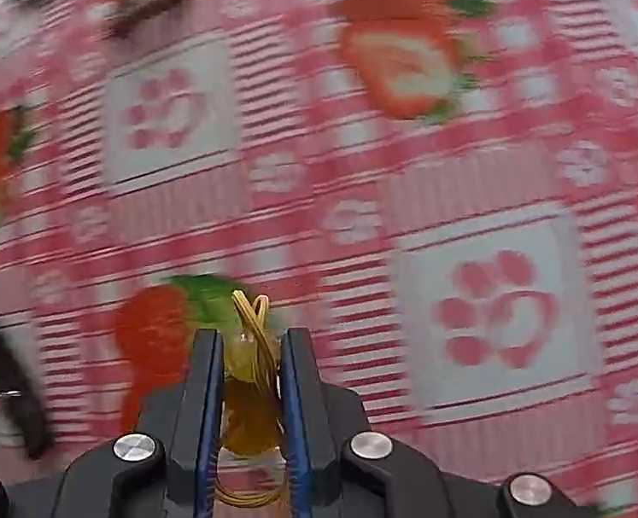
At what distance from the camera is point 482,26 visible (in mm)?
206

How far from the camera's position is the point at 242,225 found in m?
0.22

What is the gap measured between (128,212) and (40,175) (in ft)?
0.22

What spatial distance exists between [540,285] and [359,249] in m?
0.07

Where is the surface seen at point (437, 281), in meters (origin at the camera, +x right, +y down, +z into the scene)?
(0.046, 0.009, 0.198)

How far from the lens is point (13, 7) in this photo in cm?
29.0

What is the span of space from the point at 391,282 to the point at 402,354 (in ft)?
0.09

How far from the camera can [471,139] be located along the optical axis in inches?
7.94

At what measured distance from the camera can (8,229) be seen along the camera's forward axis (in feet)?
0.85

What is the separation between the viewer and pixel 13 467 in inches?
9.35

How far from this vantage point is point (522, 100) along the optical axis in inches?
7.79

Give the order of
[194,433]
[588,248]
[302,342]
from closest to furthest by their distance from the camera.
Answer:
[194,433]
[302,342]
[588,248]

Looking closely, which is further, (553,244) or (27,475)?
(27,475)

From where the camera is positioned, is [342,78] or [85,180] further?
[85,180]

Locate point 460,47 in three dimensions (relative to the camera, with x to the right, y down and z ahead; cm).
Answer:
(6.3, -8.9, 20.8)

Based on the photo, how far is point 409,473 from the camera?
0.07m

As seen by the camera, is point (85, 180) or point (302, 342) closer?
point (302, 342)

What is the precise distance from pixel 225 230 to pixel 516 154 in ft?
0.41

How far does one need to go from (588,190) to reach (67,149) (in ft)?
0.83

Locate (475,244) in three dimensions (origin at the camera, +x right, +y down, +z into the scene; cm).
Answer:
(6.0, -0.5, 19.6)

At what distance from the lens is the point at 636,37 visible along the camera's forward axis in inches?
7.36

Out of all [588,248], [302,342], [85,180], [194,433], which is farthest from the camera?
[85,180]
